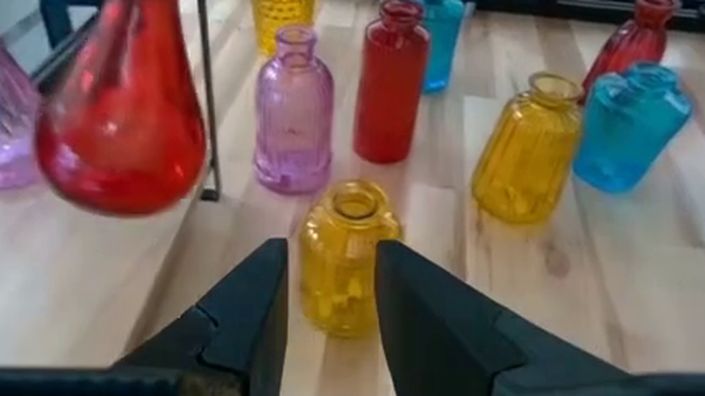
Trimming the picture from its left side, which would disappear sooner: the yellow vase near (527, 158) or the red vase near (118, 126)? The red vase.
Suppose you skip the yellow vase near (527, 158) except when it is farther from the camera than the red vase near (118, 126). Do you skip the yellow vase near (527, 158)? No.
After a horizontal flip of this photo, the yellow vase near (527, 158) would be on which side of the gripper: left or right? Left.
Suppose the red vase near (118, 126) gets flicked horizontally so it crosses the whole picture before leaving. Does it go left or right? Right.
